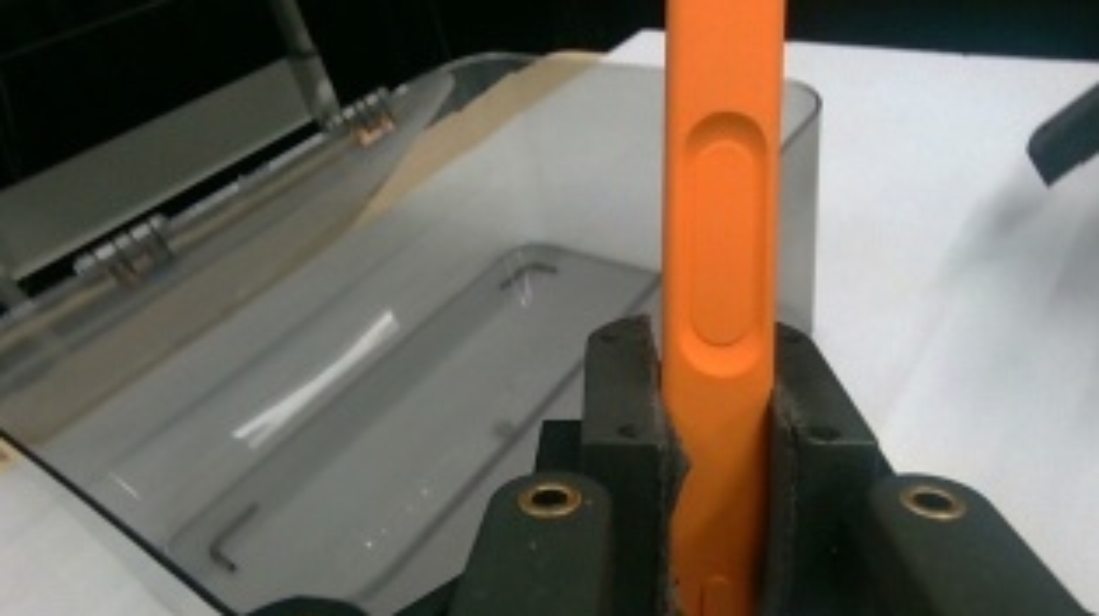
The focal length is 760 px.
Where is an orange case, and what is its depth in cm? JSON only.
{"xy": [722, 264], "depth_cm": 8.4}
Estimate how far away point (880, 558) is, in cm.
6.8
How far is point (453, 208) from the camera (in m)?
0.363
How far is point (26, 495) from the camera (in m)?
0.304
